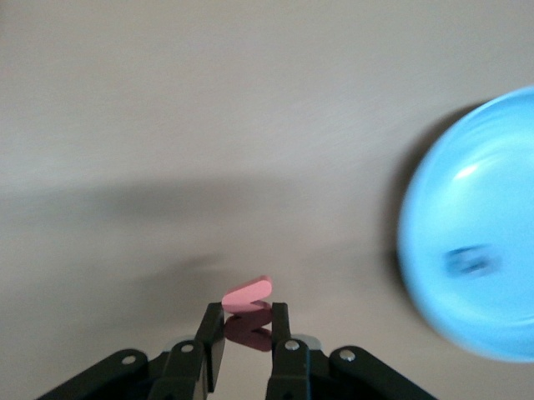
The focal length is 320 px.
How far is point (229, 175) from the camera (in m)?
0.24
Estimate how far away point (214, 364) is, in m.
0.13
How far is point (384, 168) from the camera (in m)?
0.24
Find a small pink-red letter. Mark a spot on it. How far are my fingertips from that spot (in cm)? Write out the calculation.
Where the fingertips would meet: at (247, 318), depth ≈ 16.4 cm
Small pink-red letter: at (248, 297), depth ≈ 14.4 cm
Forward = object depth - fingertip depth = 14.4 - 16.4 = -2.0 cm
Right of the fingertips ≈ 0.2 cm
Down from the fingertips ≈ -1.7 cm
Total distance = √(forward² + right² + down²) = √((-2.0)² + 0.2² + (-1.7)²) = 2.6 cm
